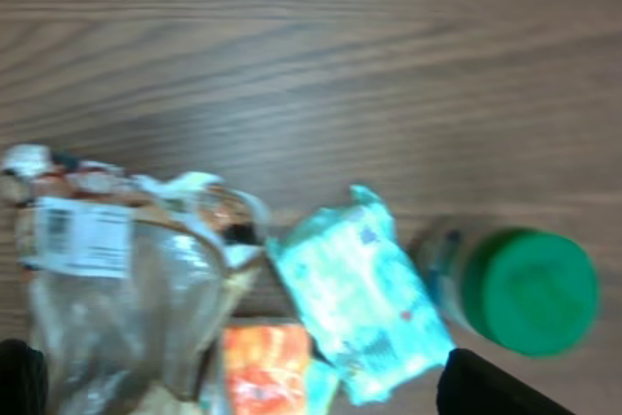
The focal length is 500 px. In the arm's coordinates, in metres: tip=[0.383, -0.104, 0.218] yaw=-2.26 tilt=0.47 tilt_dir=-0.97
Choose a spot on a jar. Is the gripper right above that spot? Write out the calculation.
Jar: pixel (509, 276)
Going straight down, the gripper lands at: (191, 253)
Gap right in the image ≈ 0.162 m
Gap up in the image ≈ -0.008 m
Image right, in the arm's axes = (cos(yaw), sin(yaw)) = (cos(-2.26), sin(-2.26)) = (-0.636, -0.772)
Image up, in the arm's axes = (-sin(yaw), cos(yaw)) = (0.772, -0.636)
Move = gap right × image right + gap up × image up = 0.162 × (-0.636, -0.772) + (-0.008) × (0.772, -0.636) = (-0.109, -0.120) m
Goal = tip + move = (0.383, -0.104) + (-0.109, -0.120) = (0.274, -0.224) m
Length of the move = √((-0.109)² + (-0.120)²) = 0.162 m
Lined up (within 0.02 m)? 0.162 ≥ 0.02, so no
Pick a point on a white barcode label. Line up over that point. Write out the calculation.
White barcode label: pixel (84, 228)
Going straight down, the gripper lands at: (191, 253)
Gap right in the image ≈ -0.055 m
Gap up in the image ≈ 0.013 m
Image right, in the arm's axes = (cos(yaw), sin(yaw)) = (cos(-2.26), sin(-2.26)) = (-0.636, -0.772)
Image up, in the arm's axes = (-sin(yaw), cos(yaw)) = (0.772, -0.636)
Move = gap right × image right + gap up × image up = -0.055 × (-0.636, -0.772) + 0.013 × (0.772, -0.636) = (0.045, 0.034) m
Goal = tip + move = (0.383, -0.104) + (0.045, 0.034) = (0.428, -0.070) m
Length of the move = √(0.045² + 0.034²) = 0.056 m
Lined up before the move (within 0.02 m)? 0.056 ≥ 0.02, so no
